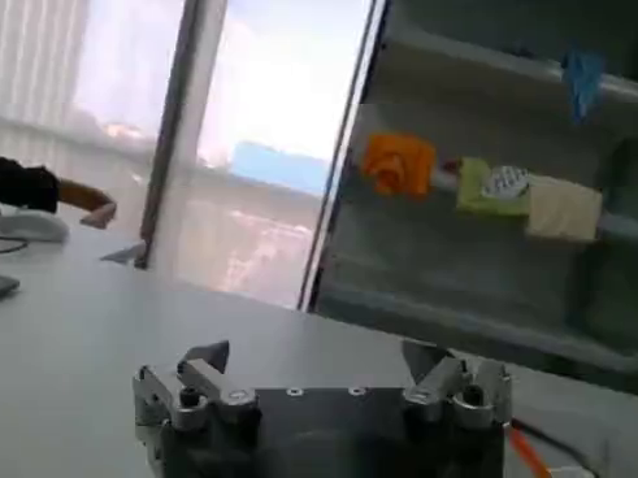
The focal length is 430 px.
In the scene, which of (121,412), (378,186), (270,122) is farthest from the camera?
(270,122)

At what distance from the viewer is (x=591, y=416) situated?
0.523m

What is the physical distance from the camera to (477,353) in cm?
156.1

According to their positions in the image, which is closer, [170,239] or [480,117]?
[480,117]

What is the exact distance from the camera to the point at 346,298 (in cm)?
117.4

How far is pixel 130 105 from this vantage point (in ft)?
5.715

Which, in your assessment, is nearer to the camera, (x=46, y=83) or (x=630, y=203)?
(x=630, y=203)

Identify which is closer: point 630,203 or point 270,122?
point 630,203

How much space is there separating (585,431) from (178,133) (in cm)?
167.3

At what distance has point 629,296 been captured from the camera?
134.4 cm

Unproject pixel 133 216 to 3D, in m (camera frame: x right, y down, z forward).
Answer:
(-0.797, -0.097, 1.787)

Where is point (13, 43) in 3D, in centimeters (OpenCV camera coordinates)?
(-127.5, -81.7, 170.6)

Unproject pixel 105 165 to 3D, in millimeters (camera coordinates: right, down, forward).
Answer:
(-908, -312, 1768)

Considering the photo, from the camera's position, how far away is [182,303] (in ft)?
1.750

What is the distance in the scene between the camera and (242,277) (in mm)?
1781

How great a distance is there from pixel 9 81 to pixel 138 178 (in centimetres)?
67.9

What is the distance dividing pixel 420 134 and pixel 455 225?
1.134 ft

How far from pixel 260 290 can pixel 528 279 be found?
1.016m

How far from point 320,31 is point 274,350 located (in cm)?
153.3

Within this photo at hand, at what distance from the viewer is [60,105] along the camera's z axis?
173.9cm

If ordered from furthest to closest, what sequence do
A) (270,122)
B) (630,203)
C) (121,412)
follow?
(270,122) > (630,203) > (121,412)

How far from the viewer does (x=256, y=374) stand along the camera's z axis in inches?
15.74

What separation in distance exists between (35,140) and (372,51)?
1517mm
